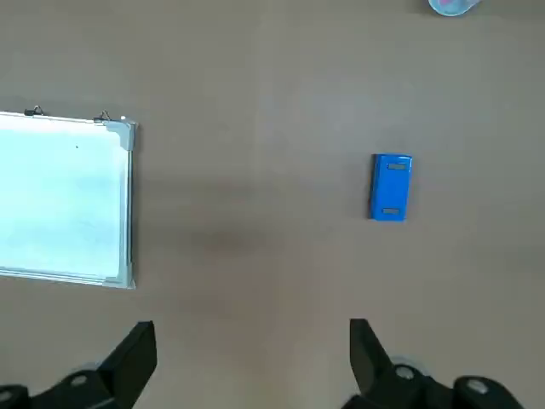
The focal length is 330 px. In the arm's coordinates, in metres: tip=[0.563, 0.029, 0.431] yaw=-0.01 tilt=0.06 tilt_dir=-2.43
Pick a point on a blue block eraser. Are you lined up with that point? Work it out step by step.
Blue block eraser: at (392, 166)
Going straight down, the gripper lands at: (280, 199)
Error right in the picture ≈ 0.180 m
Error up in the picture ≈ 0.058 m
Picture right, in the arm's axes = (cos(yaw), sin(yaw)) = (cos(-0.01), sin(-0.01)) = (1.000, -0.010)
Picture up, in the arm's axes = (-sin(yaw), cos(yaw)) = (0.010, 1.000)
Move = error right × picture right + error up × picture up = 0.180 × (1.000, -0.010) + 0.058 × (0.010, 1.000) = (0.181, 0.056) m
Goal = tip + move = (0.563, 0.029) + (0.181, 0.056) = (0.744, 0.085) m
Distance to move = √(0.181² + 0.056²) = 0.189 m
Lined up (within 0.02 m)? 0.189 ≥ 0.02, so no
